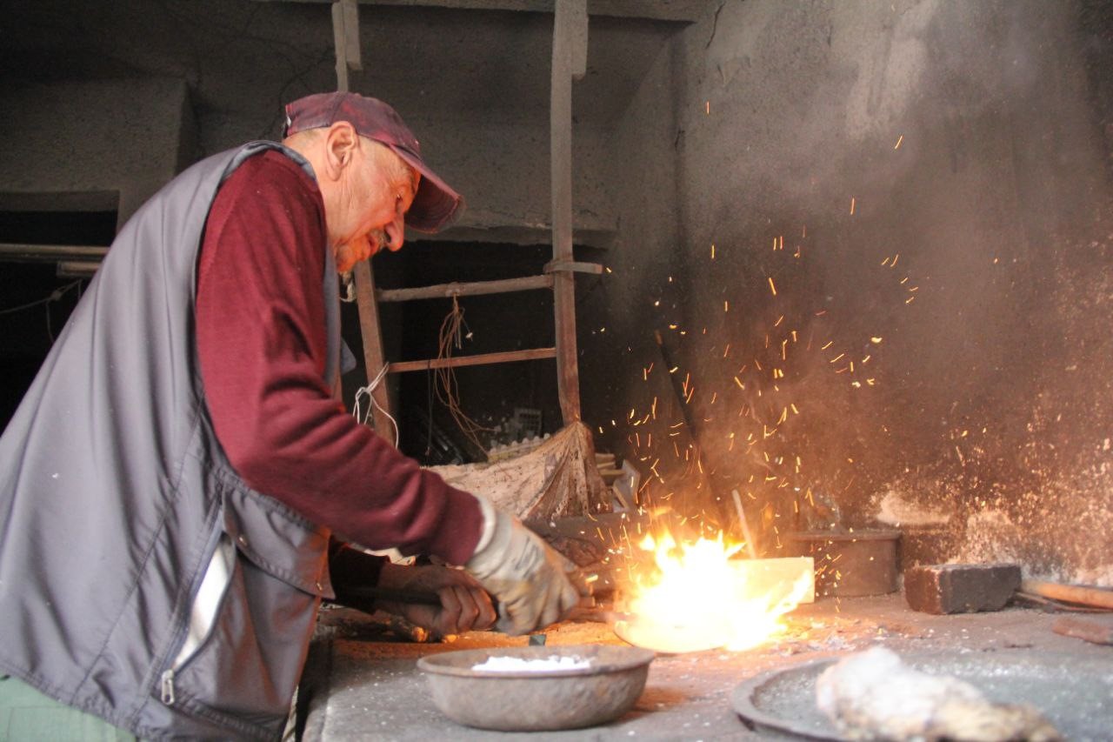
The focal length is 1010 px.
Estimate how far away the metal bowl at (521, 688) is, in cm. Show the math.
Edge pixels: (417, 666), (654, 658)
Physical size: about 36.8 cm
Size in pixels = sqrt((654 - 417)^2 + (666 - 658)^2) = 237 px
Distance from the camera = focal length * physical size / size in pixels = 1010 * 36.8 / 237 = 156.8 cm
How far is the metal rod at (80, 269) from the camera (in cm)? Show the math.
Edge pixels: (56, 269), (97, 269)
Physical size: about 22.7 cm
Size in pixels = 97 - 56 = 41 px
Distance from the camera = focal length * physical size / size in pixels = 1010 * 22.7 / 41 = 559.2 cm
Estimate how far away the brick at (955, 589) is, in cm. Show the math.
Edge pixels: (903, 591), (1020, 587)
Physical size: about 35.4 cm
Size in pixels = sqrt((1020 - 903)^2 + (591 - 587)^2) = 117 px
Distance from the camera = focal length * physical size / size in pixels = 1010 * 35.4 / 117 = 305.6 cm
